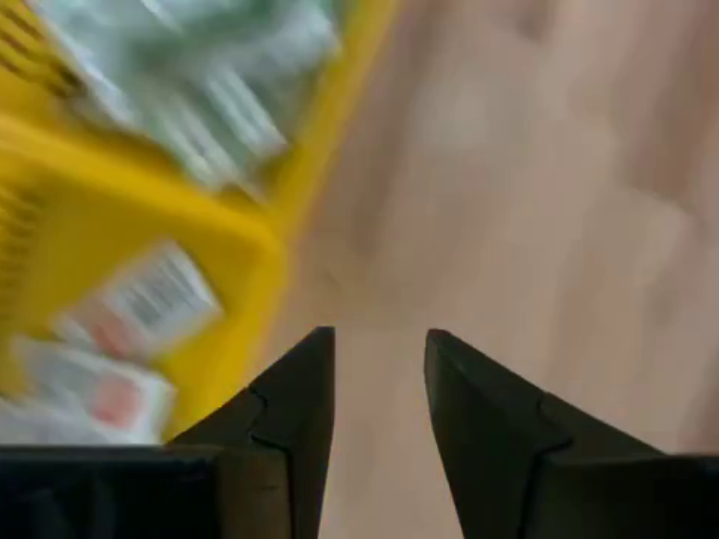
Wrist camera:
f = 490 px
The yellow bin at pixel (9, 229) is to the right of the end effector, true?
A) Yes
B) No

B

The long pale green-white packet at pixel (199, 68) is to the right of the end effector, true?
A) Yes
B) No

B

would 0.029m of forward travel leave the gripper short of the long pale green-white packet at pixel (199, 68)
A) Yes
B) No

A

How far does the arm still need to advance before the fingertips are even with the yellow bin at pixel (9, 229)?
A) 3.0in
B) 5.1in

A

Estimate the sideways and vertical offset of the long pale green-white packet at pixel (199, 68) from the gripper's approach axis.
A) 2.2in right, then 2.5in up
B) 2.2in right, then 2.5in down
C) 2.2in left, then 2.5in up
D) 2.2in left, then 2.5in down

C

